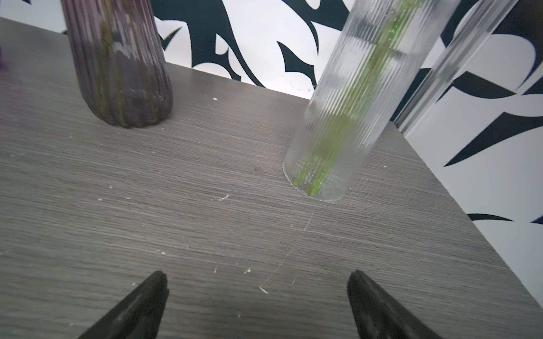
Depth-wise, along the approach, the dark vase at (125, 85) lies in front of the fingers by 16.1 centimeters.
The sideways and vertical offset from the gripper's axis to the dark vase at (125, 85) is 15.4 centimeters to the left and 7.3 centimeters up.
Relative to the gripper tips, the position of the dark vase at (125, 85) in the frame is higher.
